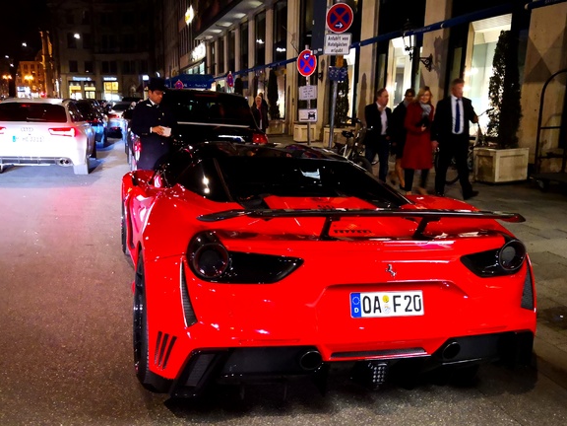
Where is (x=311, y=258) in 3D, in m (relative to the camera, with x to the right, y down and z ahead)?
(0.13, 0.21, 2.47)

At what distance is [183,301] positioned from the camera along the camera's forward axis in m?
2.48

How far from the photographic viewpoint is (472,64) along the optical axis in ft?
46.4

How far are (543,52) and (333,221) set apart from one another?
1081 cm

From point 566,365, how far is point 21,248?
5518mm

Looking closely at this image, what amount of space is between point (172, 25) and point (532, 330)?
7938 cm

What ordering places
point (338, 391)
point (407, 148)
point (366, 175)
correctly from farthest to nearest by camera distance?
1. point (407, 148)
2. point (366, 175)
3. point (338, 391)

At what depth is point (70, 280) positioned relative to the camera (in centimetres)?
507

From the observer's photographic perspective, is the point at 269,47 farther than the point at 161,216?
Yes

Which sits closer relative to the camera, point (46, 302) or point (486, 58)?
point (46, 302)

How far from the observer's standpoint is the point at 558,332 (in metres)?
4.03

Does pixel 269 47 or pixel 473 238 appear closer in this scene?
pixel 473 238

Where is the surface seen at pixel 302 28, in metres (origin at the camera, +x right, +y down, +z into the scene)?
(0.93, -8.92, 25.99)

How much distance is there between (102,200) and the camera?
9116 millimetres

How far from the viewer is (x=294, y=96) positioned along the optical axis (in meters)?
26.4

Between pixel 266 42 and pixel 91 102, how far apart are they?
1545 cm

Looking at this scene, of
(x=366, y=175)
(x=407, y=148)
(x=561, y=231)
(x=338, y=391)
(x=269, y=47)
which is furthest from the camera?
(x=269, y=47)

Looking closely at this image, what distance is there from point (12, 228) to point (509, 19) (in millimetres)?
11830

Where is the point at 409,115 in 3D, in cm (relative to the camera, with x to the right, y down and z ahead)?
(213, -163, 907)

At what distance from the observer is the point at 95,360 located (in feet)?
11.4

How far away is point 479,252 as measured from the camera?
2.73 m

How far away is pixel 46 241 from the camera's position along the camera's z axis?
21.1 ft

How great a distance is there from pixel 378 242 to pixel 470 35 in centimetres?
1323
